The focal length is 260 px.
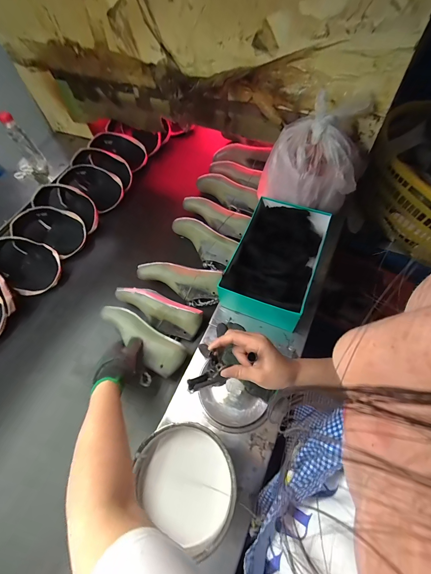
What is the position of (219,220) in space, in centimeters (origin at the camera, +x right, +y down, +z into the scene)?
(1.2, -20.8, 79.9)

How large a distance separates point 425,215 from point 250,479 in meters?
0.893

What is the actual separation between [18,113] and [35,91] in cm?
106.2

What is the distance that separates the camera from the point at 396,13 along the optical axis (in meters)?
0.445

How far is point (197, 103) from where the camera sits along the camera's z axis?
26.82 inches

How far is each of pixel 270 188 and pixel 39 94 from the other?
96.0cm

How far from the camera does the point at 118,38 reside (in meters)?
0.666

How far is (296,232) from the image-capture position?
2.212ft

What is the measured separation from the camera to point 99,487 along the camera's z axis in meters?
0.308

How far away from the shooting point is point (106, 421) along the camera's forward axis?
0.398 meters

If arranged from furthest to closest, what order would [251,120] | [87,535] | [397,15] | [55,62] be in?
[55,62] > [251,120] > [397,15] > [87,535]

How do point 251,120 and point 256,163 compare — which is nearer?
point 251,120

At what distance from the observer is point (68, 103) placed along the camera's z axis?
0.949m

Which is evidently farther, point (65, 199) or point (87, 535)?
point (65, 199)

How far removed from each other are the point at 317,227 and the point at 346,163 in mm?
164

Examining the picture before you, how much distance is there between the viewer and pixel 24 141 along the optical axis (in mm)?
927

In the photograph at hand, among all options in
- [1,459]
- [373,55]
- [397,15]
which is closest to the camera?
[397,15]

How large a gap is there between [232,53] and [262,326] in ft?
2.128

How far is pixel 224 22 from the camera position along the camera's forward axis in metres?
0.549

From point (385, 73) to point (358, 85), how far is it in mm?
50

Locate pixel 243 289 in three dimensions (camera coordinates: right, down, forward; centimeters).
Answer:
(6.2, 0.2, 57.7)

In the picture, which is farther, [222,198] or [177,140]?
[177,140]

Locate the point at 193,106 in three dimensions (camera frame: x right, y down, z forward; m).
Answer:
(-0.058, -0.488, 0.688)
